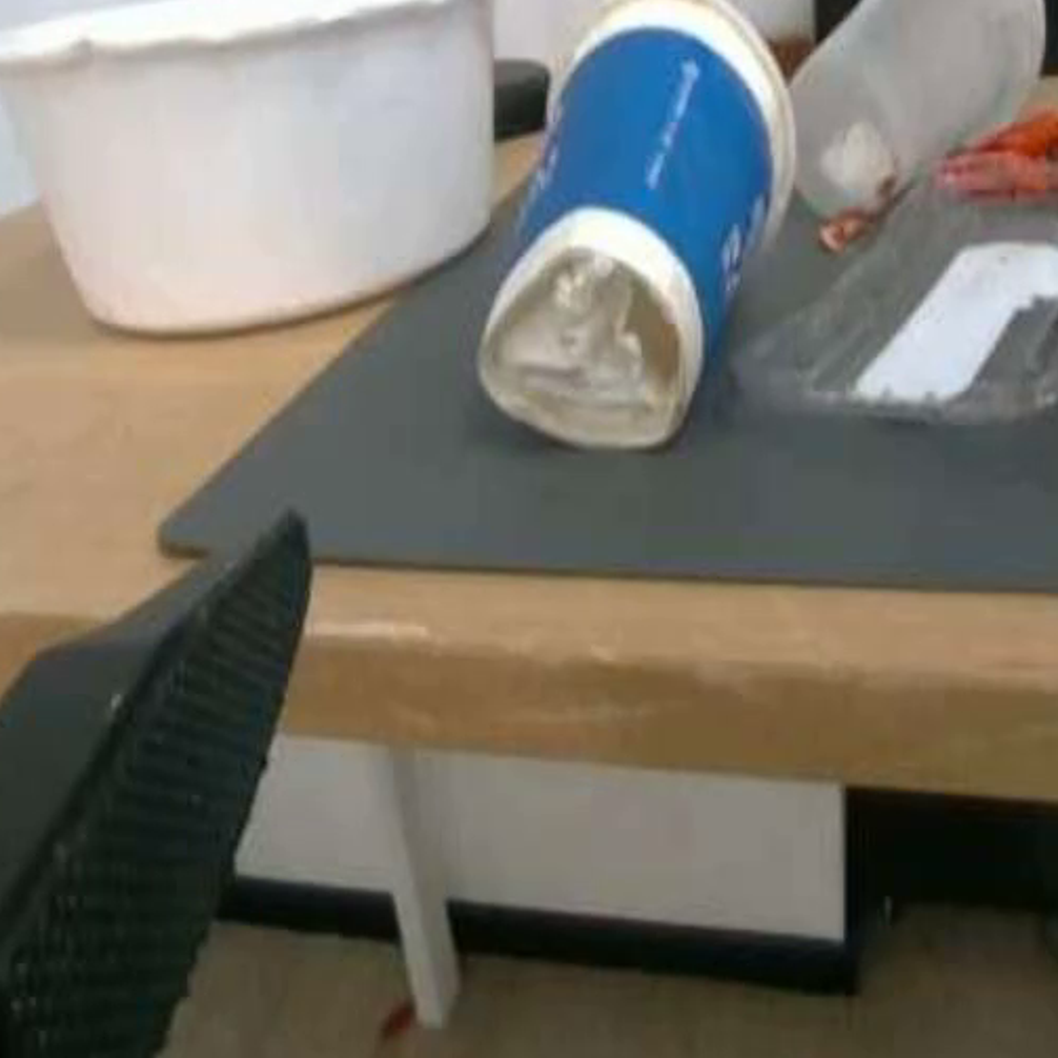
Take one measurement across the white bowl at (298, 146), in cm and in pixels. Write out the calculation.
Physical size ≈ 18.6 cm
Opposite edges: (41, 190), (491, 114)
Size in pixels = √((491 − 41)² + (190 − 114)²) = 456 px
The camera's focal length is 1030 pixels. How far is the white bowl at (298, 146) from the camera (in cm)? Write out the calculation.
Depth = focal length × physical size ÷ size in pixels = 1030 × 18.6 ÷ 456 = 42.0 cm
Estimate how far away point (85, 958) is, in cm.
7.7
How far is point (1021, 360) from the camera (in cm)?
30.1
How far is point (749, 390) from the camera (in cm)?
29.8
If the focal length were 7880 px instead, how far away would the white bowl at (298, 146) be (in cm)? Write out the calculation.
Depth = focal length × physical size ÷ size in pixels = 7880 × 18.6 ÷ 456 = 321.4 cm
